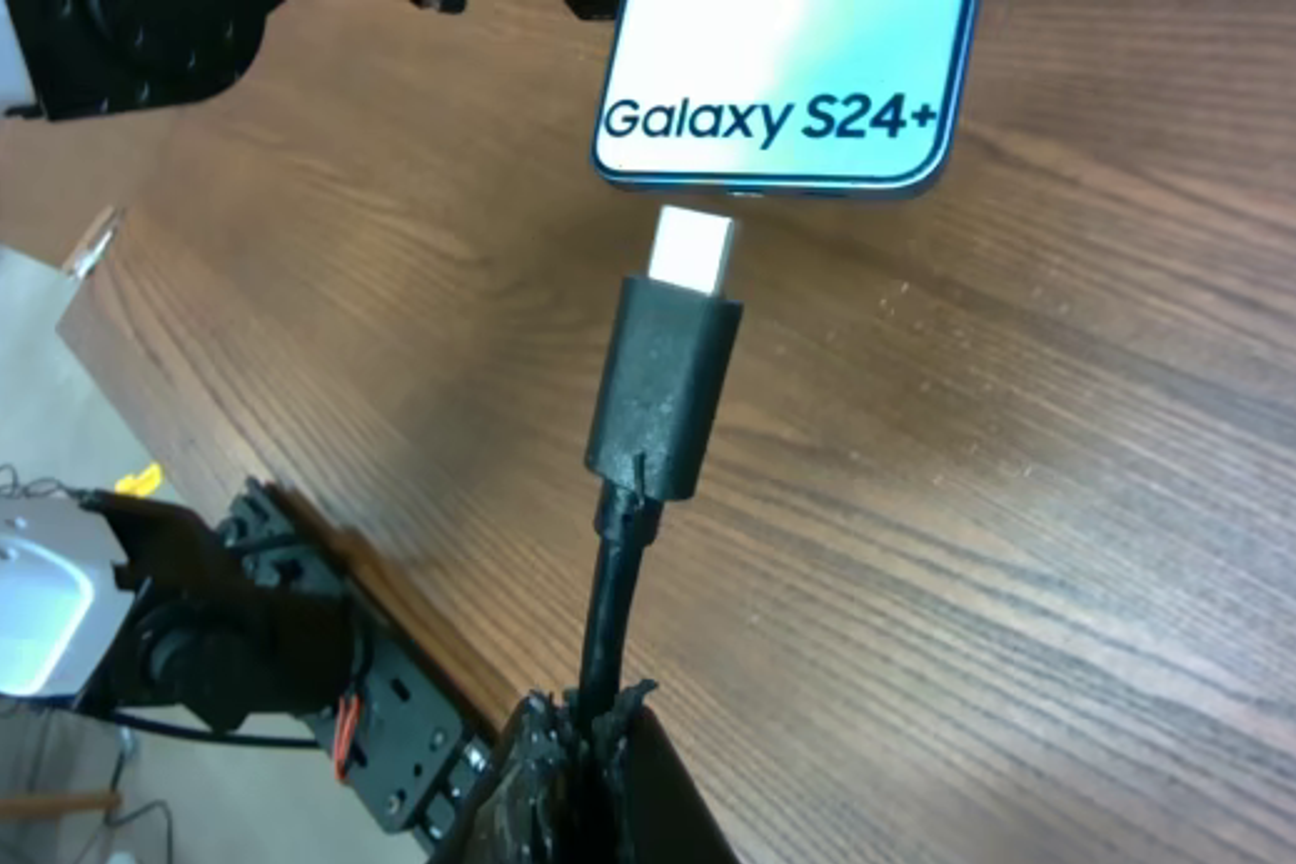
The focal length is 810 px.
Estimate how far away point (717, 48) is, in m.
0.169
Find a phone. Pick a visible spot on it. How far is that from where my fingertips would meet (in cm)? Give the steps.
Where the fingertips would meet: pixel (604, 743), depth ≈ 9.5 cm
Phone: pixel (772, 96), depth ≈ 16.3 cm
Forward = object depth - fingertip depth = 16.3 - 9.5 = 6.8 cm
Right of the fingertips ≈ 3.4 cm
Down from the fingertips ≈ -10.6 cm
Distance = √(forward² + right² + down²) = √(6.8² + 3.4² + (-10.6)²) = 13.0 cm
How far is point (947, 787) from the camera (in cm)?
30.1
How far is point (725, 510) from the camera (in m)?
0.377
